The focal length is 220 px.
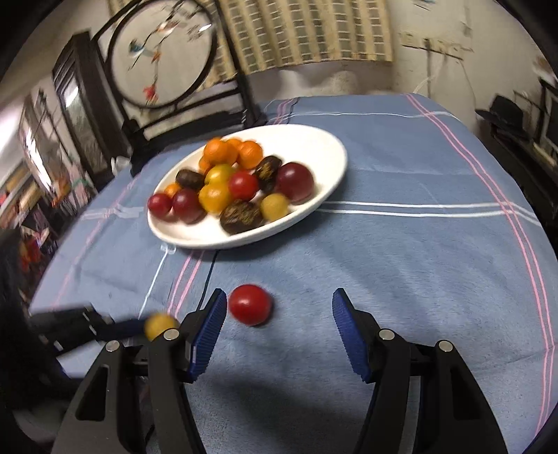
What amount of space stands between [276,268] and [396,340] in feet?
0.40

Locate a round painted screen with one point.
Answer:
[163, 56]

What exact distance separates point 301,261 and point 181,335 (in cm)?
12.0

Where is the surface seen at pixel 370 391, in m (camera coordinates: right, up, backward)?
(0.056, -0.095, -0.098)

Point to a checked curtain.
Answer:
(307,31)

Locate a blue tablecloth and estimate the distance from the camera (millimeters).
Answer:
(400,265), 152 millimeters

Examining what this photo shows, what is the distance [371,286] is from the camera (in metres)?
0.15

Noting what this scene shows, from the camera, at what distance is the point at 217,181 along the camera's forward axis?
231 mm

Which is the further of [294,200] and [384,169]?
[384,169]

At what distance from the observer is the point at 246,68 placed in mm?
701

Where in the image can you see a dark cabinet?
[83,115]

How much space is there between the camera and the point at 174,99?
0.36 meters

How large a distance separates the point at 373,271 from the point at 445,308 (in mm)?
68

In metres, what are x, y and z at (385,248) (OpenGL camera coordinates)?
(0.089, -0.009, -0.166)

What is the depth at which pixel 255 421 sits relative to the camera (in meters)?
0.10

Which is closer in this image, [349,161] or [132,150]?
[349,161]

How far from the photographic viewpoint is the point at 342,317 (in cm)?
10.1

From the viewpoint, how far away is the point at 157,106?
0.37 m

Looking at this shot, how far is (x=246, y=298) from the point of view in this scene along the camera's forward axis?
139 mm

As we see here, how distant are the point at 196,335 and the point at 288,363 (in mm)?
78

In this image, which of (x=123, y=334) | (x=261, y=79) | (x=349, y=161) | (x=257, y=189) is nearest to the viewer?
(x=123, y=334)
